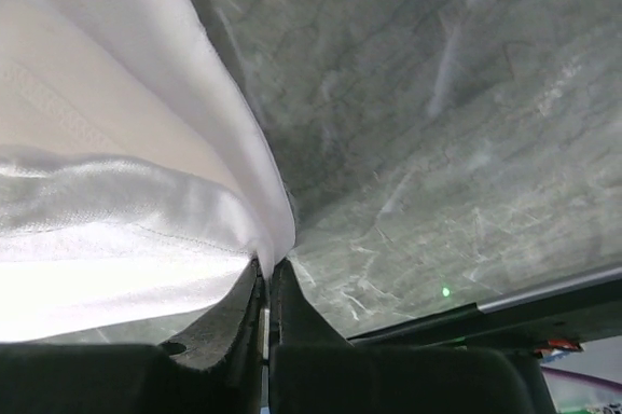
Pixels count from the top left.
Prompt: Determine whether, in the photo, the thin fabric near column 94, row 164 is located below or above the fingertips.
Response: above

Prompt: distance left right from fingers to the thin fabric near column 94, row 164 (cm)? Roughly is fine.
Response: 4 to the left

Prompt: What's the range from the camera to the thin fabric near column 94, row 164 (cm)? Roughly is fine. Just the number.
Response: 11

